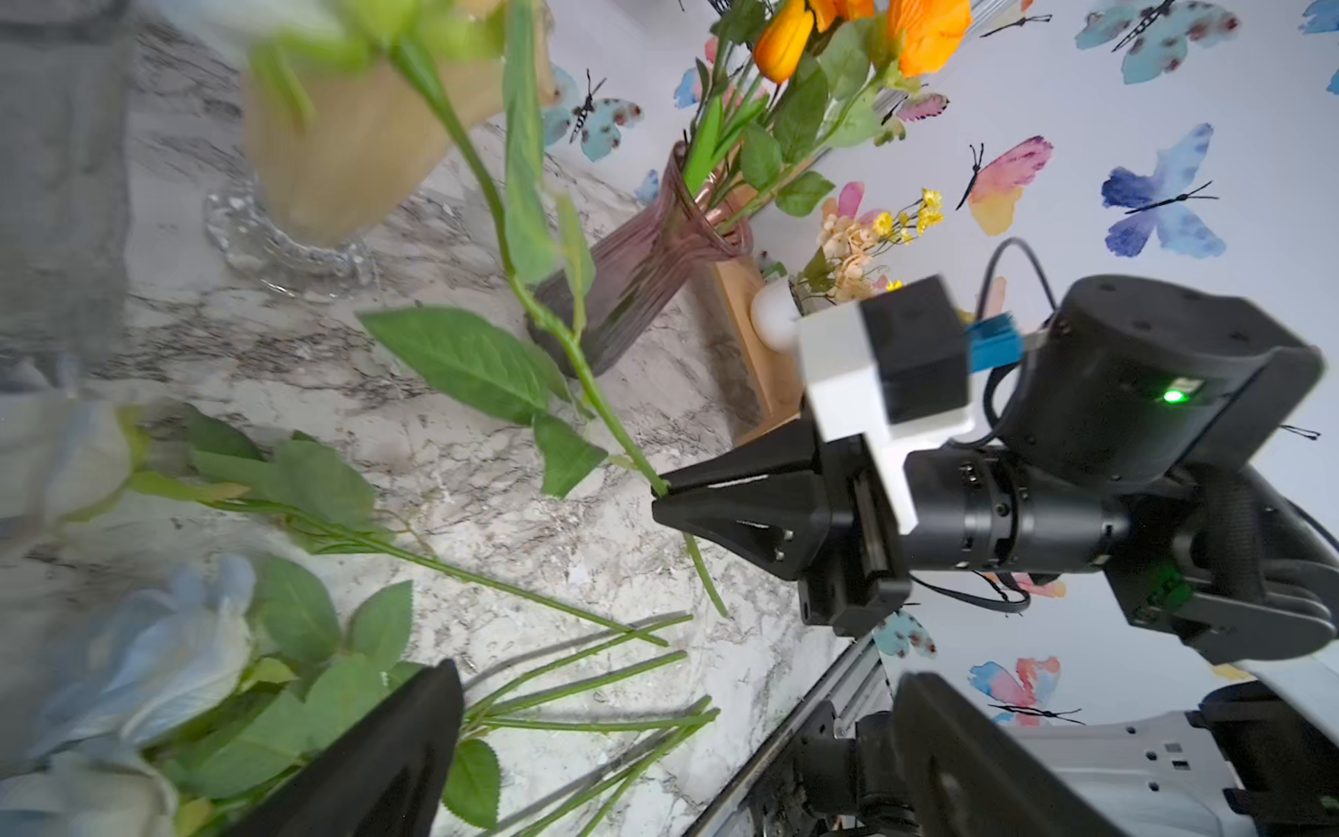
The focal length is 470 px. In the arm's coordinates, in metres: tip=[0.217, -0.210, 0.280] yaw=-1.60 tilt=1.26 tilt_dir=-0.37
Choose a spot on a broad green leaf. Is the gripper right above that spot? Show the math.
Broad green leaf: at (471, 792)
Spot straight below the gripper: (302, 763)
Gap right in the image ~ 0.082 m
Gap up in the image ~ -0.011 m
Image right, in the arm's axes = (cos(yaw), sin(yaw)) = (cos(-1.60), sin(-1.60)) = (-0.029, -1.000)
Image up, in the arm's axes = (-sin(yaw), cos(yaw)) = (1.000, -0.029)
Move = gap right * image right + gap up * image up = 0.082 * (-0.029, -1.000) + (-0.011) * (1.000, -0.029) = (-0.013, -0.082) m
Goal = tip + move = (0.217, -0.210) + (-0.013, -0.082) = (0.204, -0.292) m
Distance to move = sqrt((-0.013)**2 + (-0.082)**2) = 0.083 m
Lined up (within 0.02 m)? 0.083 >= 0.02, so no
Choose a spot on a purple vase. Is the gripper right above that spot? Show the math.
Purple vase: at (653, 254)
Spot straight below the gripper: (302, 763)
Gap right in the image ~ 0.071 m
Gap up in the image ~ 0.311 m
Image right, in the arm's axes = (cos(yaw), sin(yaw)) = (cos(-1.60), sin(-1.60)) = (-0.029, -1.000)
Image up, in the arm's axes = (-sin(yaw), cos(yaw)) = (1.000, -0.029)
Move = gap right * image right + gap up * image up = 0.071 * (-0.029, -1.000) + 0.311 * (1.000, -0.029) = (0.309, -0.080) m
Goal = tip + move = (0.217, -0.210) + (0.309, -0.080) = (0.526, -0.290) m
Distance to move = sqrt(0.309**2 + (-0.080)**2) = 0.319 m
Lined up (within 0.02 m)? 0.319 >= 0.02, so no
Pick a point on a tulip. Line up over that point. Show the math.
Tulip: at (778, 50)
Spot straight below the gripper: (302, 763)
Gap right in the image ~ 0.058 m
Gap up in the image ~ 0.384 m
Image right, in the arm's axes = (cos(yaw), sin(yaw)) = (cos(-1.60), sin(-1.60)) = (-0.029, -1.000)
Image up, in the arm's axes = (-sin(yaw), cos(yaw)) = (1.000, -0.029)
Move = gap right * image right + gap up * image up = 0.058 * (-0.029, -1.000) + 0.384 * (1.000, -0.029) = (0.382, -0.069) m
Goal = tip + move = (0.217, -0.210) + (0.382, -0.069) = (0.599, -0.279) m
Distance to move = sqrt(0.382**2 + (-0.069)**2) = 0.388 m
Lined up before moving (within 0.02 m)? 0.388 >= 0.02, so no
